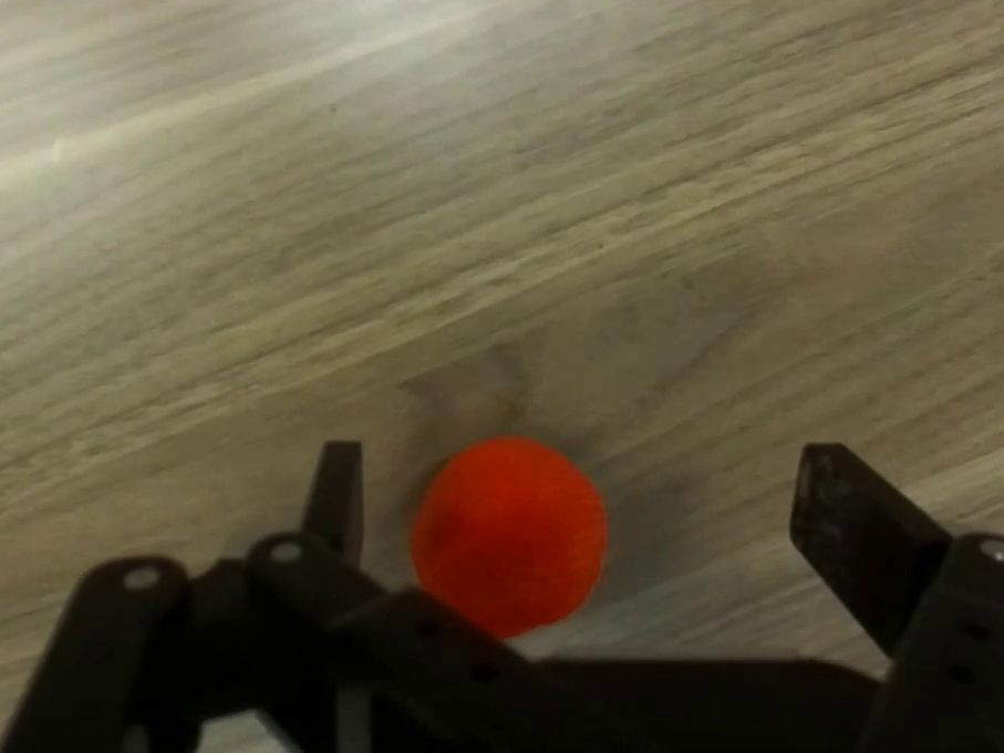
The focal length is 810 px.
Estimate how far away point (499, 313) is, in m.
0.20
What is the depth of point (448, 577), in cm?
17.2
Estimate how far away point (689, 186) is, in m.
0.20
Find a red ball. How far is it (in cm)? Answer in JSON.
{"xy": [510, 522], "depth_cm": 17.0}
